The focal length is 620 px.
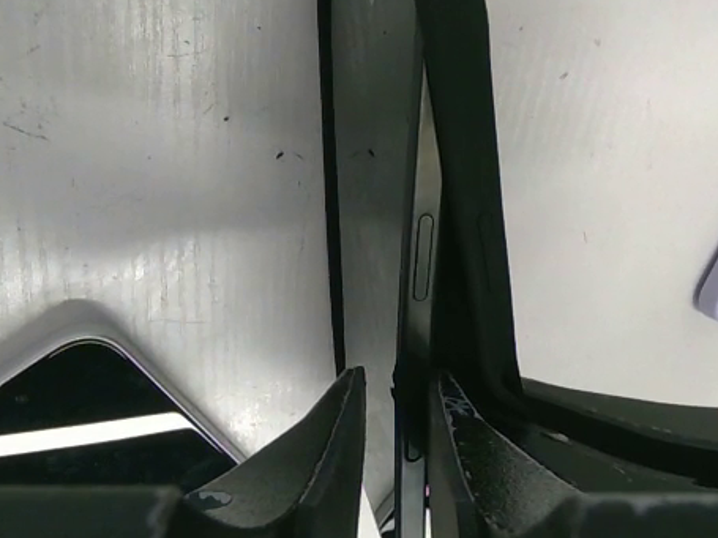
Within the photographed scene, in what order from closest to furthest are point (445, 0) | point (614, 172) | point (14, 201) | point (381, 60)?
point (445, 0) → point (381, 60) → point (14, 201) → point (614, 172)

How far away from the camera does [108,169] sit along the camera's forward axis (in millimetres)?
154

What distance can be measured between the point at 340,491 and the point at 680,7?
192 millimetres

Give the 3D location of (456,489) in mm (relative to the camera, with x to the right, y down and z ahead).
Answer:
(13, 28, 77)

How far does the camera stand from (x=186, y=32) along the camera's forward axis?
0.484ft

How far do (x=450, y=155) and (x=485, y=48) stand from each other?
0.063 ft

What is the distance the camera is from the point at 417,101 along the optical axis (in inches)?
4.34

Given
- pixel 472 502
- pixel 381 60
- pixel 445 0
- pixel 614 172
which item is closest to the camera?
pixel 472 502

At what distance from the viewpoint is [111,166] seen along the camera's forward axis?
0.15 meters

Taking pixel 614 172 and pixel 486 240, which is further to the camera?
pixel 614 172

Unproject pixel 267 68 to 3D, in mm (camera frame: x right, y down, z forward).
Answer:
(-22, -49, 157)

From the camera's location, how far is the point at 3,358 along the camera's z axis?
0.16m

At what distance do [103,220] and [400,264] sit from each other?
0.262 ft

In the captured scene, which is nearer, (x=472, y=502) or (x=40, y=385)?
(x=472, y=502)

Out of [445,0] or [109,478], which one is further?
[109,478]

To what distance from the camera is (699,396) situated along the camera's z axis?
0.972 ft

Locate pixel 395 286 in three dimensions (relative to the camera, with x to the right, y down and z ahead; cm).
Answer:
(0.8, 0.4, 12.9)

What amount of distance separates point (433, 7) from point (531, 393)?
7.7 cm

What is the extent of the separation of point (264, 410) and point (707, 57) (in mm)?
190

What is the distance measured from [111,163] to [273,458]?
0.310ft

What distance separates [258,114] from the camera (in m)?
0.16

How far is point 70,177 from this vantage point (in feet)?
0.50

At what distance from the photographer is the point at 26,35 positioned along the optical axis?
137mm
